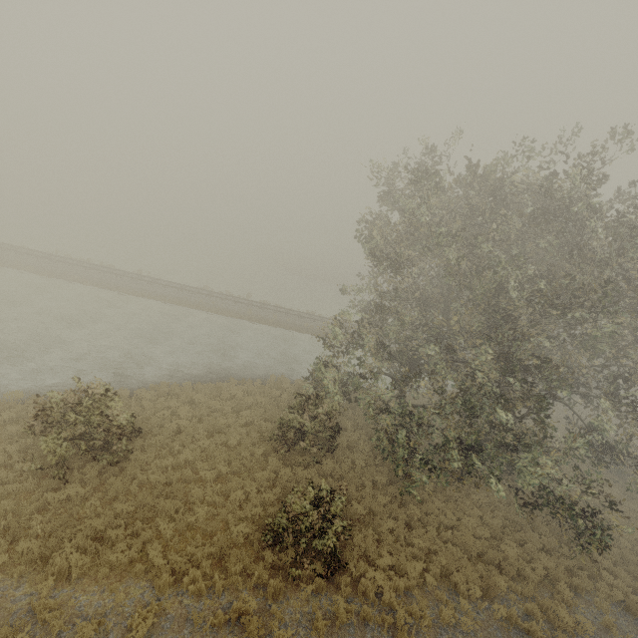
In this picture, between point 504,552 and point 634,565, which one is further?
point 634,565

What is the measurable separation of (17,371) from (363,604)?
1859 centimetres

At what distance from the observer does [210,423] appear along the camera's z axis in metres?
15.3

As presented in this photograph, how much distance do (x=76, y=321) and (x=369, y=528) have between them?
23.0 meters

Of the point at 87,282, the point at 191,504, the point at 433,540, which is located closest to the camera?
the point at 191,504

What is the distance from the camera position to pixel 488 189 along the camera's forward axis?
1197 centimetres

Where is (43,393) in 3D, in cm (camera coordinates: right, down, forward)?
(-1284, 346, 1486)

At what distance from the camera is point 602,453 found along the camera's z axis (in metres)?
13.9

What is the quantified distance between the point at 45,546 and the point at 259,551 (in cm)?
605

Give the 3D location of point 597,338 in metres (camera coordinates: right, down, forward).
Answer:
(10.70, 0.75, 12.25)

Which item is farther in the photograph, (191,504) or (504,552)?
(504,552)

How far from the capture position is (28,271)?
1104 inches

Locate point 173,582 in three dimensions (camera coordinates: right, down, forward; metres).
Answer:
(-4.13, 7.50, 9.08)

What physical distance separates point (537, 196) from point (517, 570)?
47.9ft

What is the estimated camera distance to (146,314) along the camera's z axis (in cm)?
2689

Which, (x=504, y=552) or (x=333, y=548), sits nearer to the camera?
(x=333, y=548)

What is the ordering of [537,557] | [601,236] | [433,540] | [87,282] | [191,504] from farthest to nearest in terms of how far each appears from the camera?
[87,282] → [537,557] → [433,540] → [191,504] → [601,236]

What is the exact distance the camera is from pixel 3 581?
318 inches

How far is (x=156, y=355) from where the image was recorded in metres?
21.0

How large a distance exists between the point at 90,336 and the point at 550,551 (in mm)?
27783

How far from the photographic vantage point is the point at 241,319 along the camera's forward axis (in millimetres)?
31688
